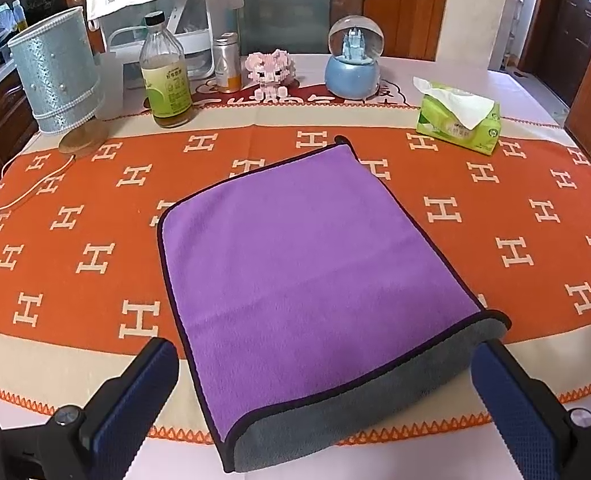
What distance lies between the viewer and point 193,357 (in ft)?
1.015

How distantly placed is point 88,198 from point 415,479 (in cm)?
53.1

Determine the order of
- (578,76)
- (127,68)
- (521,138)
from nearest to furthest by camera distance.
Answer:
(521,138), (127,68), (578,76)

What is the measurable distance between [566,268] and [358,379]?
314mm

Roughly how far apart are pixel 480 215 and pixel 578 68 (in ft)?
9.410

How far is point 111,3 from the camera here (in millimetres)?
490

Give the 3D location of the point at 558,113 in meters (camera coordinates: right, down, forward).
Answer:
(2.055, -1.018, 2.060)

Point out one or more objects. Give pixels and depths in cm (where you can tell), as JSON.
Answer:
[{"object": "green tissue box", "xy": [459, 118], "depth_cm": 44.7}, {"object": "orange cloth", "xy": [522, 220], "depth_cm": 40.8}, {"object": "silvery blue lamp", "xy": [57, 74], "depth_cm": 39.4}, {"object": "glass bottle", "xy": [163, 74]}, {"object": "blue snow globe", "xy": [355, 56], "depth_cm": 54.8}, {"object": "towel", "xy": [294, 267], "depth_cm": 36.8}]

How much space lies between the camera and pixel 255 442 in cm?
24.1

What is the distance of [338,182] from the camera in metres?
0.444

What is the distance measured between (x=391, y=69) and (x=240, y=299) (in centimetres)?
62.2

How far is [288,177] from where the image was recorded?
453 mm

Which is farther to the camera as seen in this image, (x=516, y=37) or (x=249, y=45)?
(x=516, y=37)

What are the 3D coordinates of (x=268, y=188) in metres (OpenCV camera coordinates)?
(-0.034, -0.064, 0.441)

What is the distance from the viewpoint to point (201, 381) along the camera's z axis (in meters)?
0.292

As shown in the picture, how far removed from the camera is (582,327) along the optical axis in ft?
0.991

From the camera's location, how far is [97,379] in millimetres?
293

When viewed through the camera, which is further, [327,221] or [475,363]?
[327,221]
